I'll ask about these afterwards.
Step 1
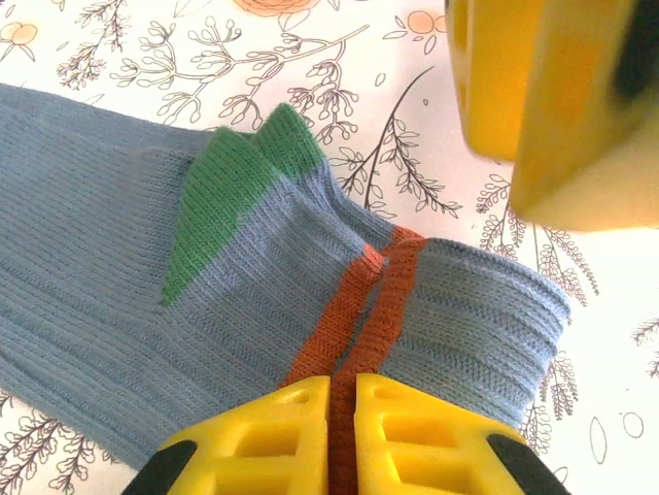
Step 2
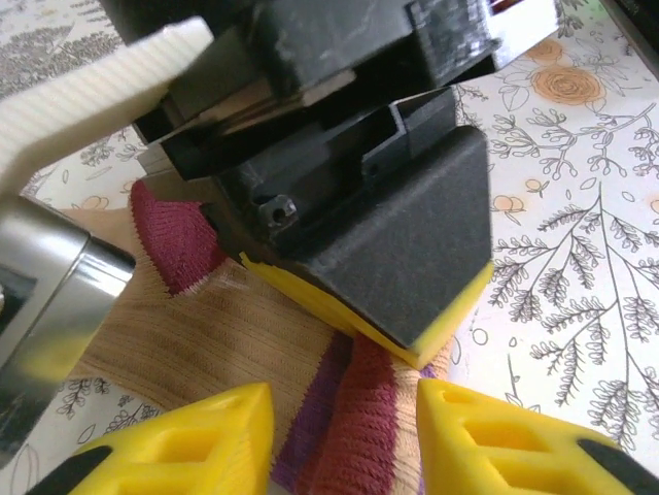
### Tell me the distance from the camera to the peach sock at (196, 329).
14.9 centimeters

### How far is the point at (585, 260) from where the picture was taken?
16.6 centimeters

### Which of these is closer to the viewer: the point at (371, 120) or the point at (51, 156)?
The point at (51, 156)

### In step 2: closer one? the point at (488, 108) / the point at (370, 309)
The point at (370, 309)

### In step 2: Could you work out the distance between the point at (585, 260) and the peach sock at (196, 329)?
15.9 centimeters

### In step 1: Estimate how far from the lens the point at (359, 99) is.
14.9 centimeters

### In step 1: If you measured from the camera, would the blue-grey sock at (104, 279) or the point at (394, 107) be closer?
The blue-grey sock at (104, 279)

